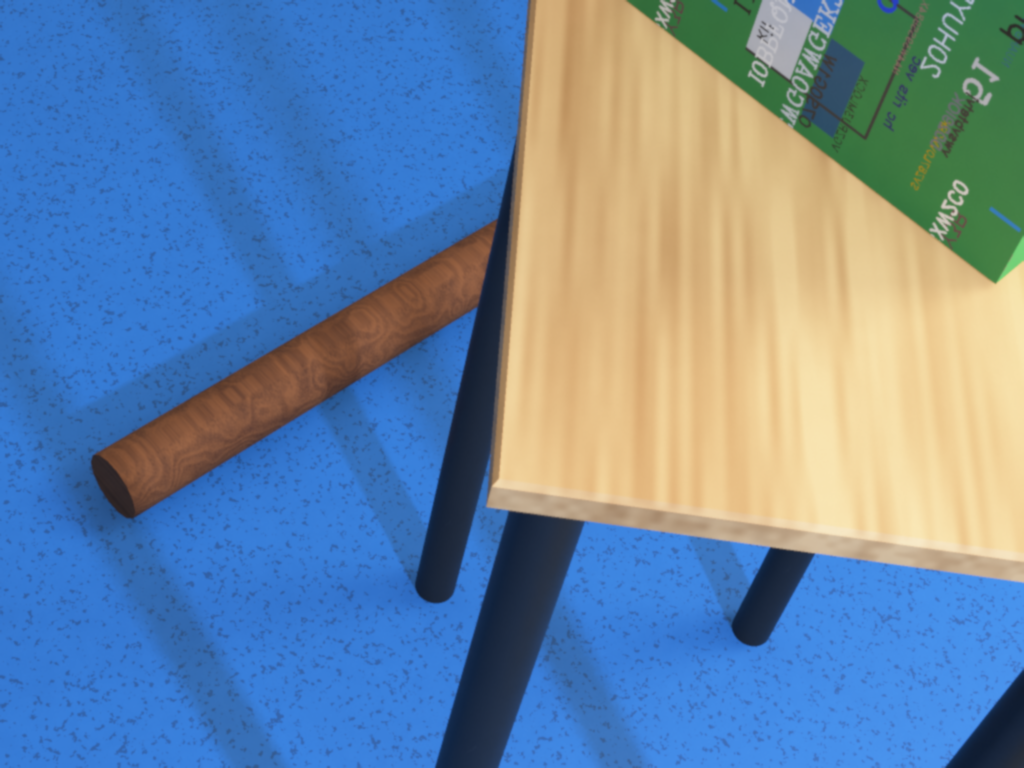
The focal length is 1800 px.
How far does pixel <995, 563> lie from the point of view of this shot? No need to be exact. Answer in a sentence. I'd estimate 0.30 m.
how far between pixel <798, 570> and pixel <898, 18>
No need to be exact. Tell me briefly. Roughly 0.29 m in a straight line.
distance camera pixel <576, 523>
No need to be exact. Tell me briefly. Estimated at 0.32 m.
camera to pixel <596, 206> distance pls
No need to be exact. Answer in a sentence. Its depth is about 0.33 m.
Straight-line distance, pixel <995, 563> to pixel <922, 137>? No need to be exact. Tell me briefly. About 0.08 m.
